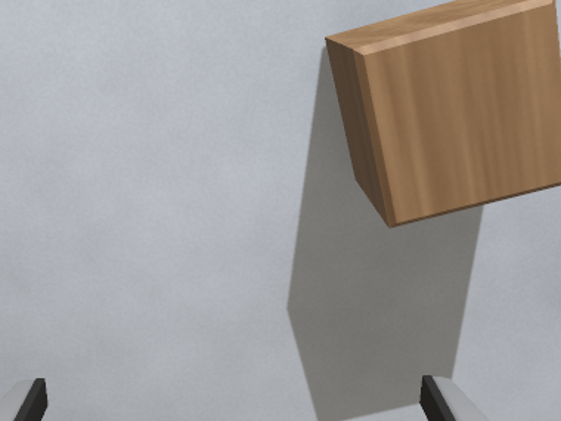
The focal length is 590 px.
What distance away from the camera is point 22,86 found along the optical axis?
13.6 centimetres

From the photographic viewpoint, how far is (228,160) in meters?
0.15

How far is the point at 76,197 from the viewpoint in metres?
0.15

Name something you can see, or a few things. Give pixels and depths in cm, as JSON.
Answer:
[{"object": "block", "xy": [453, 105], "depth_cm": 11.0}]

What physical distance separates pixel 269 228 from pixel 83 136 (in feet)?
0.17

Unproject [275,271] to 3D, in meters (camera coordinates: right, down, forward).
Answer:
(-0.002, 0.016, 0.158)

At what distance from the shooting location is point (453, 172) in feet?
0.37

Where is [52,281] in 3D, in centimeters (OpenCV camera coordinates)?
(-6.1, 1.9, 15.3)

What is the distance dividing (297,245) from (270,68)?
0.152 ft

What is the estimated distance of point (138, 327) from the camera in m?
0.16

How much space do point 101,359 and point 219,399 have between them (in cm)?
3.6

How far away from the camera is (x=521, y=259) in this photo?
162mm

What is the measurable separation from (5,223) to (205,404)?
0.07 meters

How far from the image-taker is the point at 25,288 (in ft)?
0.50

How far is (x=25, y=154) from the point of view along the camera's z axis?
0.14m
